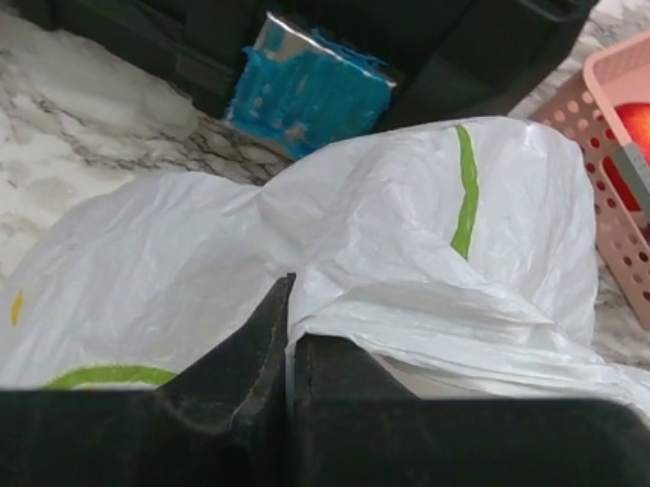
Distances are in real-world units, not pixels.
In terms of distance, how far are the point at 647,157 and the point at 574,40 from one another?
0.20 meters

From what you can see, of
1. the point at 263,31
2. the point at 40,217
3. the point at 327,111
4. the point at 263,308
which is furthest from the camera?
the point at 40,217

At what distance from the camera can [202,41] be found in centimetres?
27.6

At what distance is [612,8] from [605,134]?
0.22 meters

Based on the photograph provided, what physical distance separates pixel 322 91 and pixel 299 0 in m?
0.04

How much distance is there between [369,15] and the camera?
251mm

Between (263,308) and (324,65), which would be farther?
(324,65)

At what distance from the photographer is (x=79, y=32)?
37.2cm

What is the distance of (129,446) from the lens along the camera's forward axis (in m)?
0.03

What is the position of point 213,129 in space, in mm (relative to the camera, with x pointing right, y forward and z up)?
(-74, 391, 76)

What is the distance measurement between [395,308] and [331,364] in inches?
0.83

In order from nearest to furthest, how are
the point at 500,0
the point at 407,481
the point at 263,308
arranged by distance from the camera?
the point at 407,481 < the point at 263,308 < the point at 500,0

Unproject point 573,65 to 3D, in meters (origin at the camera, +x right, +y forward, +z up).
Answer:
(0.213, 0.501, 0.152)

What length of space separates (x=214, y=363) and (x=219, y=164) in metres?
0.30

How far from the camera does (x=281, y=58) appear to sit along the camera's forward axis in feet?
0.87

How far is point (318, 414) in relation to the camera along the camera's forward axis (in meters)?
0.04

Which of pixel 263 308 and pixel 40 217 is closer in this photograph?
pixel 263 308

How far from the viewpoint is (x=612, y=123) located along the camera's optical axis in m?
0.39

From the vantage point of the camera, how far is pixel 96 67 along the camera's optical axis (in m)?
0.38

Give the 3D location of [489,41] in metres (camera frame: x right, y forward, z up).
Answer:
(0.067, 0.237, 0.082)

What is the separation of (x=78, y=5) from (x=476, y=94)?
231mm

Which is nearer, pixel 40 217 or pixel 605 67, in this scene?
pixel 40 217

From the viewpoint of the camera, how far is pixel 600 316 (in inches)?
17.48
